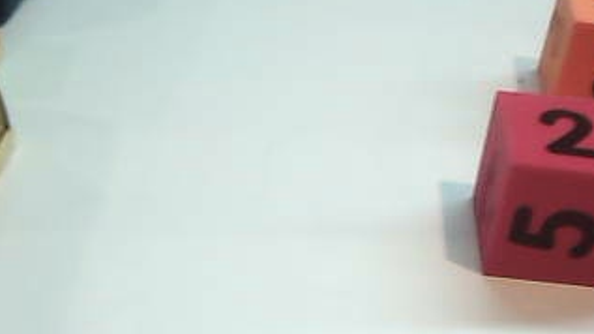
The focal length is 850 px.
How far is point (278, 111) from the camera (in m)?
0.39
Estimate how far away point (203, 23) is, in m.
0.45
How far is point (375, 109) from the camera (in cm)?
40.2
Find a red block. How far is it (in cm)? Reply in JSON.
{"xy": [566, 182], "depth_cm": 28.8}
